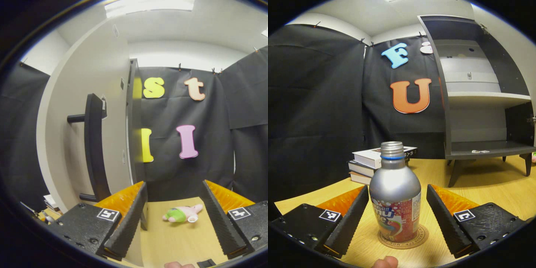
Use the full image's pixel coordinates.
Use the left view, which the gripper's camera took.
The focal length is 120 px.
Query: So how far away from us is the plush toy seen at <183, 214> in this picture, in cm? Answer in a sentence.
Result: From where the picture was taken, the plush toy seen at <183, 214> is about 48.6 cm away.
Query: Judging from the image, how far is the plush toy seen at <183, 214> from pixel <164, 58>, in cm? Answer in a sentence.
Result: The real-world distance between the plush toy seen at <183, 214> and pixel <164, 58> is approximately 159.6 cm.
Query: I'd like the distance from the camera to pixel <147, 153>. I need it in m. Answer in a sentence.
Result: Pixel <147, 153> appears at a camera distance of 0.962 m.
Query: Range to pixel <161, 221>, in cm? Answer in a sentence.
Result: Relative to the camera, pixel <161, 221> sits at a depth of 60.4 cm.
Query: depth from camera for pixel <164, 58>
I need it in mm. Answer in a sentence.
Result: In camera coordinates, pixel <164, 58> has a depth of 1062 mm.
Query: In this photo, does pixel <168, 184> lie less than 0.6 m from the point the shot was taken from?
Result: no
